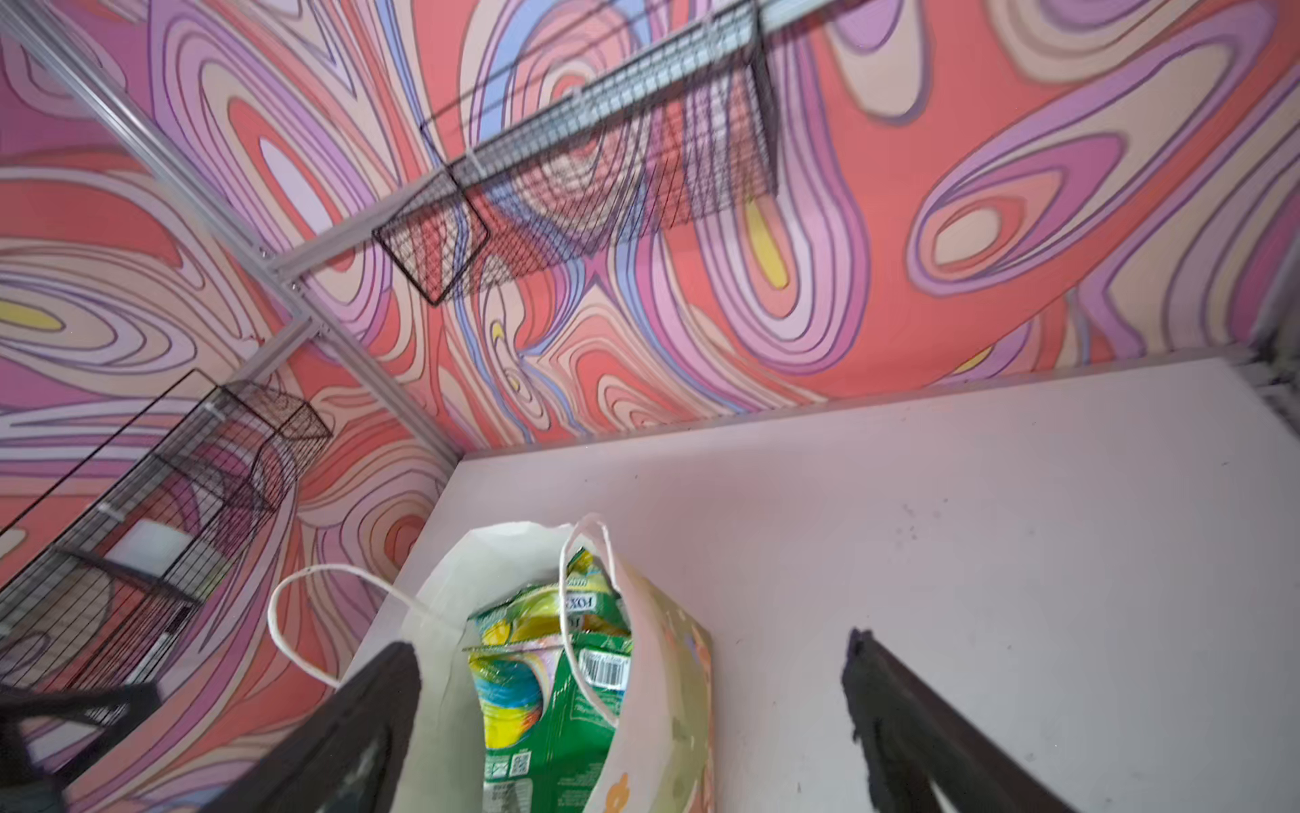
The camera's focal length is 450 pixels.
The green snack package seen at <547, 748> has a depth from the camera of 0.285 m.
